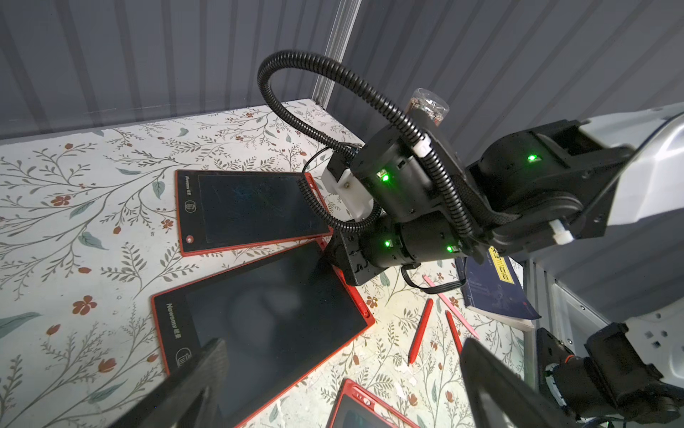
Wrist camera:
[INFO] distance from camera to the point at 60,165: 11.6 inches
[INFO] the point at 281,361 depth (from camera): 10.1 inches
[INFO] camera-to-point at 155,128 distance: 15.6 inches
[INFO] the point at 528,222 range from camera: 6.2 inches
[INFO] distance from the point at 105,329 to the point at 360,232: 10.1 inches
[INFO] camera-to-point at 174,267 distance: 10.8 inches
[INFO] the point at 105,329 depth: 8.6 inches
